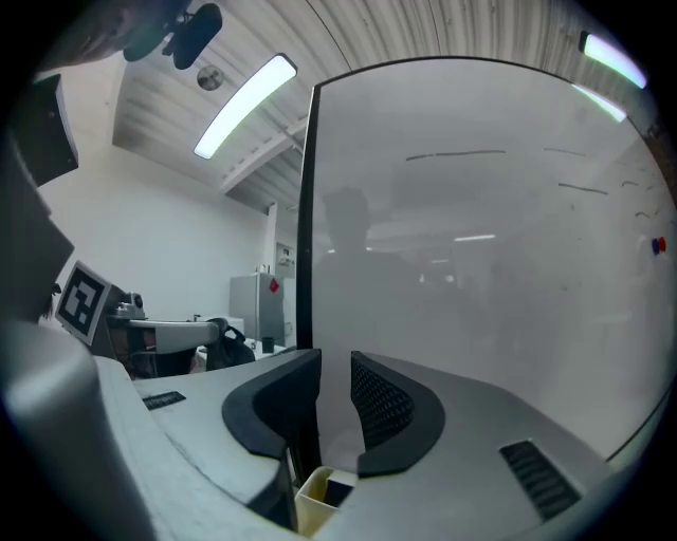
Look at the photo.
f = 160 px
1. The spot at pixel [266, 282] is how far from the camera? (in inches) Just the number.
77.1
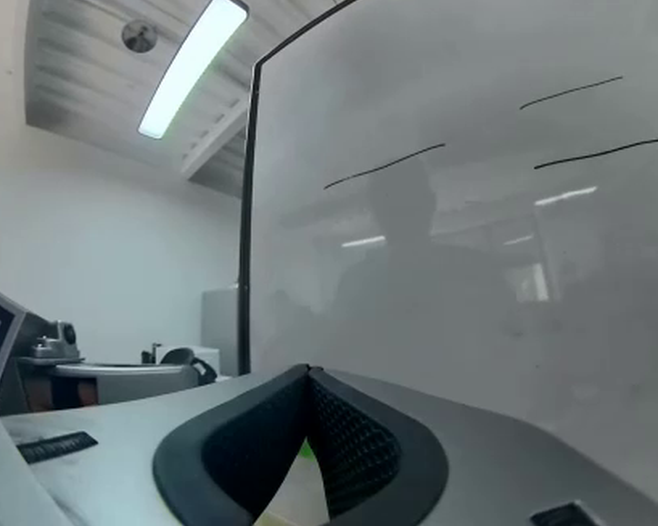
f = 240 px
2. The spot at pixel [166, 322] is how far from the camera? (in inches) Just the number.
83.4
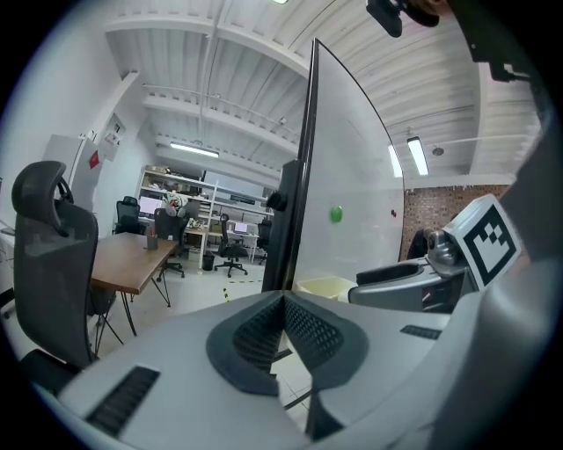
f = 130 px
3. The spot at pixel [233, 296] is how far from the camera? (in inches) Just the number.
71.3
